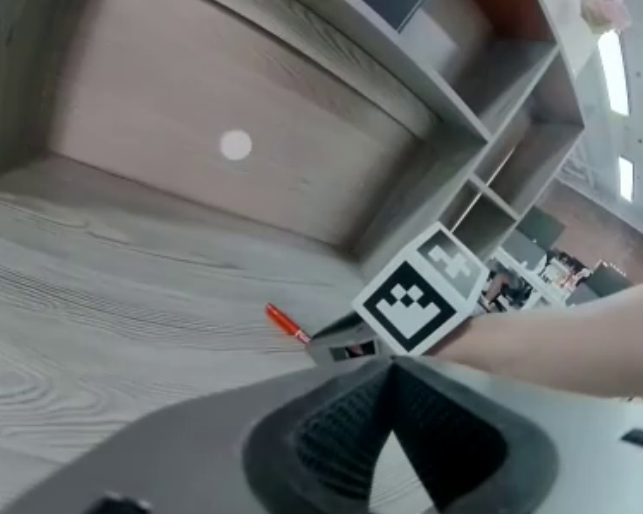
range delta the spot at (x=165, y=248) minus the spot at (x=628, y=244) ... -174 centimetres
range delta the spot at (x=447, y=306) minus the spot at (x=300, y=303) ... -25 centimetres
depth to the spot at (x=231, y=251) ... 42 centimetres
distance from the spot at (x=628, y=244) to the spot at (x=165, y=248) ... 491 centimetres
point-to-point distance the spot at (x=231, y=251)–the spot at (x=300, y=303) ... 14 centimetres
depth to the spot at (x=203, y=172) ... 41 centimetres
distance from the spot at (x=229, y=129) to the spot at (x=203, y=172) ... 8 centimetres
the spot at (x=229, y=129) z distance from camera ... 38 centimetres
